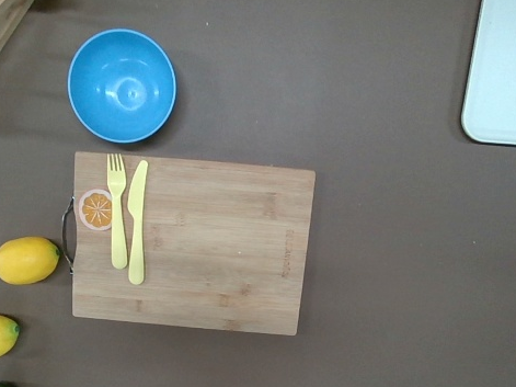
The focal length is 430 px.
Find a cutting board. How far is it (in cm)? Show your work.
Location: (227, 226)
Edge pixels: (77, 234), (305, 253)
Apparent span = sqrt((305 - 77)**2 + (253 - 234)**2) = 229 px
Physical span ~ 32.1 cm
Depth = focal length * physical span / apparent span = 430 * 32.1 / 229 = 60.3 cm
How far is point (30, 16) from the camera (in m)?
0.558
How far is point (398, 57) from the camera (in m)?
0.561
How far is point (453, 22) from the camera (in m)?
0.552
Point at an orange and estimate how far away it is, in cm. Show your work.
Location: (95, 204)
Edge pixels: (95, 189), (95, 229)
Apparent span = 229 - 189 = 40 px
Physical span ~ 5.6 cm
Depth = focal length * physical span / apparent span = 430 * 5.6 / 40 = 60.2 cm
